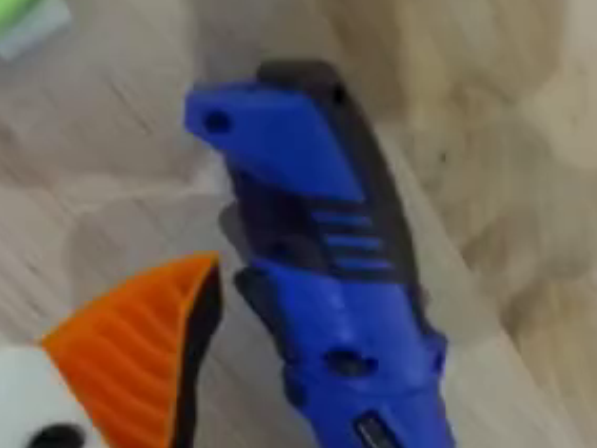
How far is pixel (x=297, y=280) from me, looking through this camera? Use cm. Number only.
22.5
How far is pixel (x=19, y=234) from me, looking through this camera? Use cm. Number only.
24.4
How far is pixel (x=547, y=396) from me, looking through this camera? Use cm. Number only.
30.8
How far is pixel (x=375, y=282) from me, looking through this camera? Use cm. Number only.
22.6
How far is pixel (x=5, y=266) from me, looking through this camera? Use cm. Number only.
24.7
